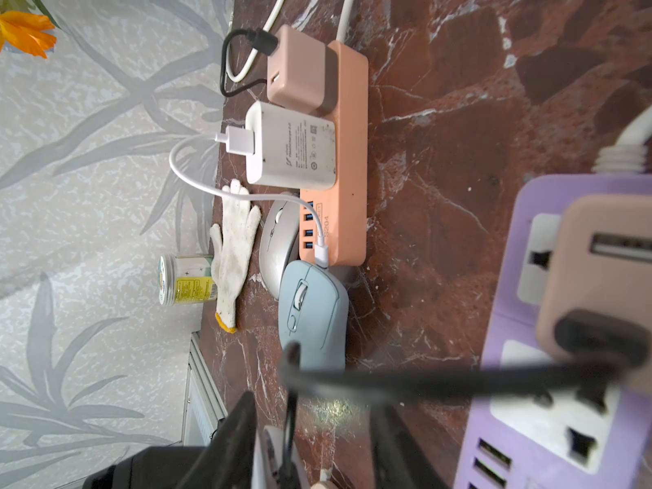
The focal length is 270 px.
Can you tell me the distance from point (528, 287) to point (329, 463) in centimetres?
22.8

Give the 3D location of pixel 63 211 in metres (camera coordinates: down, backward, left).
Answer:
(-0.049, -0.413, 0.419)

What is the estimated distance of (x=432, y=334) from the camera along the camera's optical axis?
0.18 m

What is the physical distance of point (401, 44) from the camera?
0.20 m

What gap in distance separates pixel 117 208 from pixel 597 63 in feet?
1.90

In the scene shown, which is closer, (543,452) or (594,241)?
(594,241)

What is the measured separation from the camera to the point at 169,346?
1.904 feet

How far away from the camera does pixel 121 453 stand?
0.58 metres

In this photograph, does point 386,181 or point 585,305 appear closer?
point 585,305

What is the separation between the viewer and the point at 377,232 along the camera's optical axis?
21.3 centimetres

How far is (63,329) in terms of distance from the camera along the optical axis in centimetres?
45.5

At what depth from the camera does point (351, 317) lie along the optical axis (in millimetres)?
232

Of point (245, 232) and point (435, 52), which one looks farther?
point (245, 232)

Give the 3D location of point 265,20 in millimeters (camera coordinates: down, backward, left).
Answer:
(-271, -355, 80)

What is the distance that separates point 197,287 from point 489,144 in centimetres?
43.4

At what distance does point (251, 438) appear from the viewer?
8.7 centimetres

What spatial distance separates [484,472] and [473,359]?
4.9 cm
